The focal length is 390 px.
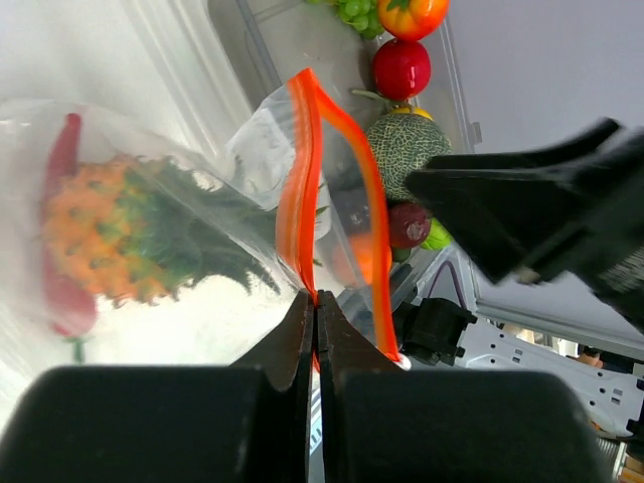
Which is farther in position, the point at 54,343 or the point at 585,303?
the point at 585,303

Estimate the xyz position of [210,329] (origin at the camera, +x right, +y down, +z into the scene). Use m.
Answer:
(-0.111, 0.083, 0.386)

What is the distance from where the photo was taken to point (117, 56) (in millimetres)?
322

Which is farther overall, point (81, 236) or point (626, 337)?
point (626, 337)

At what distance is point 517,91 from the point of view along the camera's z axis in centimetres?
59.1

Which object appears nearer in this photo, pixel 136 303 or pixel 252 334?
pixel 136 303

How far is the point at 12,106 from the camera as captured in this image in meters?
0.279

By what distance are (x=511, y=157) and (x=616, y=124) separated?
6.3cm

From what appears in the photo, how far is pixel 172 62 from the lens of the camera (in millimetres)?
354

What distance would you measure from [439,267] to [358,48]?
16.08 inches

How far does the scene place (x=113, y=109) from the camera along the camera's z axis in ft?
1.066

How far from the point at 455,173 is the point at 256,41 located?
29.5cm

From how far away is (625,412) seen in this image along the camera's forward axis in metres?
0.419

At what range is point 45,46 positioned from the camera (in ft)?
0.945

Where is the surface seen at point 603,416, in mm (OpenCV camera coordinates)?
(306, 187, 425)

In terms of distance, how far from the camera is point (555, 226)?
0.202 m

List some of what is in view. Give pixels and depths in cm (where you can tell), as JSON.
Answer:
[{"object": "glossy yellow-orange toy pineapple", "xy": [101, 236], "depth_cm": 31.3}, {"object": "thin red-orange plastic zipper strip", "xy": [302, 181]}]

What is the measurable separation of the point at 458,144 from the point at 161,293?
0.464 m
